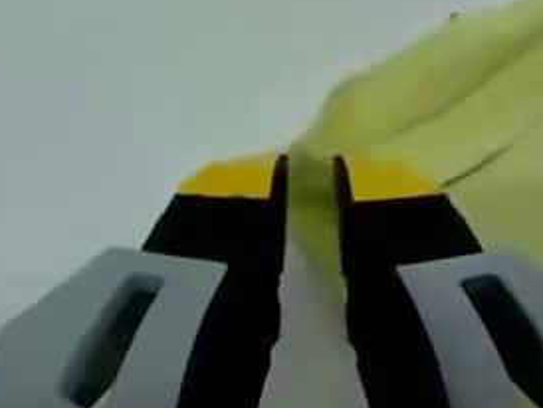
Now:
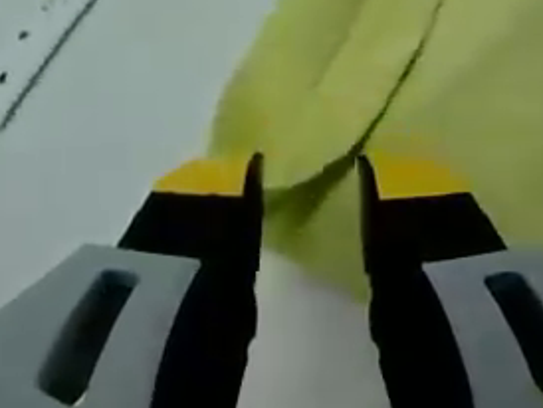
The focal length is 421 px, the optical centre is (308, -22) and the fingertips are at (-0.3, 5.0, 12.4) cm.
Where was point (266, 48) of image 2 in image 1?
[377, 76]
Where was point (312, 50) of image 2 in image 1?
[411, 102]
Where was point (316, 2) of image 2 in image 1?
[438, 64]
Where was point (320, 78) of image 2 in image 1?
[408, 129]
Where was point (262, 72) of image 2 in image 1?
[364, 94]
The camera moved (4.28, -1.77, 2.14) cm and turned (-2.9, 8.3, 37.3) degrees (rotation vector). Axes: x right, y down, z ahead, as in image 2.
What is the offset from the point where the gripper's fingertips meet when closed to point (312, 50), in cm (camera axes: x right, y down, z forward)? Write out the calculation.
In image 1: (411, 102)
Lens distortion: too large to triangulate
Depth ≈ 16.9 cm
Right of the camera = (x − centre x) × depth ÷ focal length = (312 − 308) × 16.9 ÷ 421 = 0.2 cm
Down from the camera = (y − centre y) × depth ÷ focal length = (50 − (-22)) × 16.9 ÷ 421 = 2.9 cm
Offset = (right, down, depth) − fingertips = (0.2, 2.9, 16.9) − (-0.3, 5.0, 12.4) = (0.5, -2.1, 4.5) cm
If I closed now, would that point be between the fingertips? no
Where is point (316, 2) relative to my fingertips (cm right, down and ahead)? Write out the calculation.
In image 1: (438, 64)
Lens distortion: too large to triangulate
Depth ≈ 18.3 cm
Right of the camera = (x − centre x) × depth ÷ focal length = (316 − 308) × 18.3 ÷ 421 = 0.3 cm
Down from the camera = (y − centre y) × depth ÷ focal length = (2 − (-22)) × 18.3 ÷ 421 = 1.0 cm
Offset = (right, down, depth) − fingertips = (0.3, 1.0, 18.3) − (-0.3, 5.0, 12.4) = (0.6, -4.0, 5.9) cm
If I closed now, would that point be between the fingertips? no
